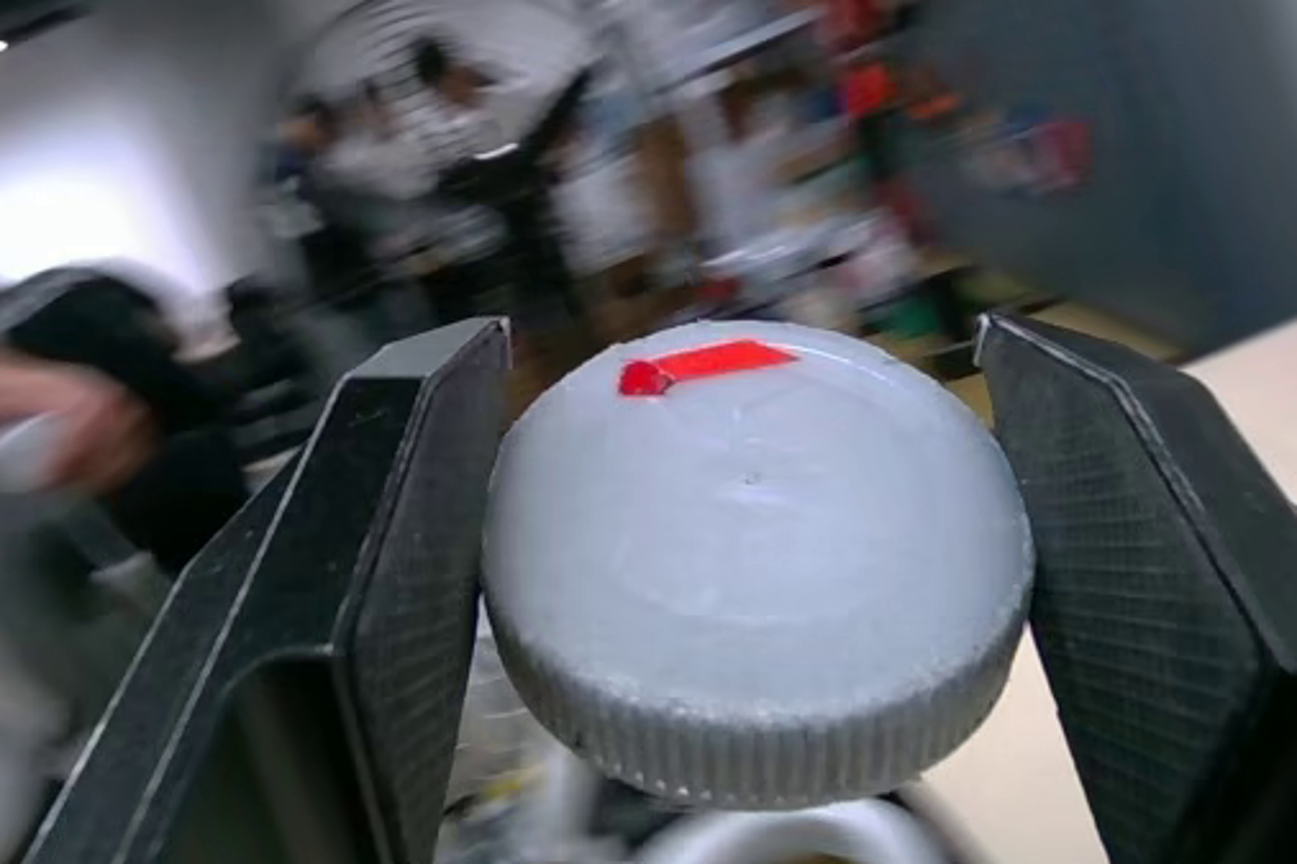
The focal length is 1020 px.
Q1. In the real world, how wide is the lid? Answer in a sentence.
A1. The span of the lid from edge to edge is 44 mm.

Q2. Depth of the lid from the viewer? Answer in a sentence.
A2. The camera is separated from the lid by 80 mm.

